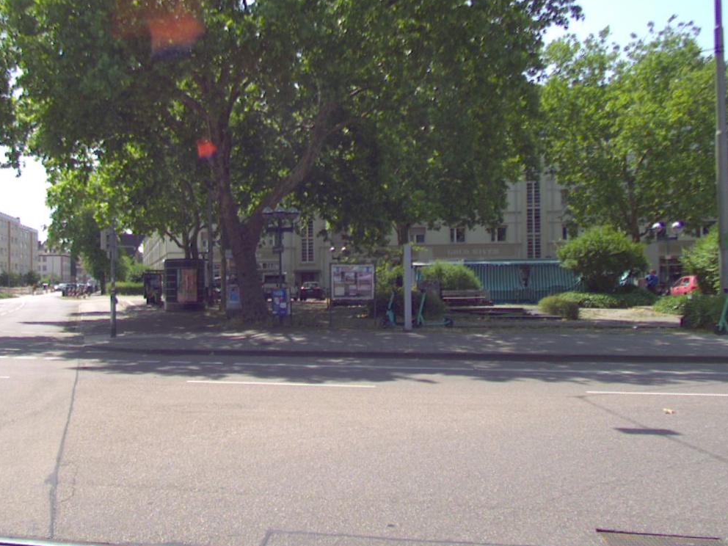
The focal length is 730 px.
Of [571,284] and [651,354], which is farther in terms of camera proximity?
[571,284]

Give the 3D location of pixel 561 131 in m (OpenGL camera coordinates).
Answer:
(12.22, 8.71, -49.26)

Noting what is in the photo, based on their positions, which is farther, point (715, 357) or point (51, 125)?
point (51, 125)

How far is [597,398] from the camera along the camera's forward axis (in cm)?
990

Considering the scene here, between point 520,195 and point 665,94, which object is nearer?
point 665,94

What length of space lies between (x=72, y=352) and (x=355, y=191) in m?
16.7

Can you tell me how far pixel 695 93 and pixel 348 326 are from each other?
106 feet

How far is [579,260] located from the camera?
126ft

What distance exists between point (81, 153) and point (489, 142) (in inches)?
882

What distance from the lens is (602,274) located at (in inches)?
1525

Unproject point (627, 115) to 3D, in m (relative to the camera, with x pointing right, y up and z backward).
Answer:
(14.89, 8.84, -45.63)

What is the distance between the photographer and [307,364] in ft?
46.8

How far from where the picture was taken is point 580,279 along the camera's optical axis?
42.0 m

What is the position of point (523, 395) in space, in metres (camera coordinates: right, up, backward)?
(2.07, -1.59, -10.34)

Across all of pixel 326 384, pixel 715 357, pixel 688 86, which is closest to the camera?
pixel 326 384

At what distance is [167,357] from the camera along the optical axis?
613 inches

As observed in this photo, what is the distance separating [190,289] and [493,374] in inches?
1070

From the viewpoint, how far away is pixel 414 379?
11939 millimetres

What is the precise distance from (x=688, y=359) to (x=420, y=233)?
58.5 metres

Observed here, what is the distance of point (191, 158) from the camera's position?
3129cm

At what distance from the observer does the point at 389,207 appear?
32953 mm

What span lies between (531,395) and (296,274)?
65.0m

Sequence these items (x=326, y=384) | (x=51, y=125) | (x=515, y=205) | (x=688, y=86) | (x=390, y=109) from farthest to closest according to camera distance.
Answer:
(x=515, y=205) → (x=688, y=86) → (x=51, y=125) → (x=390, y=109) → (x=326, y=384)
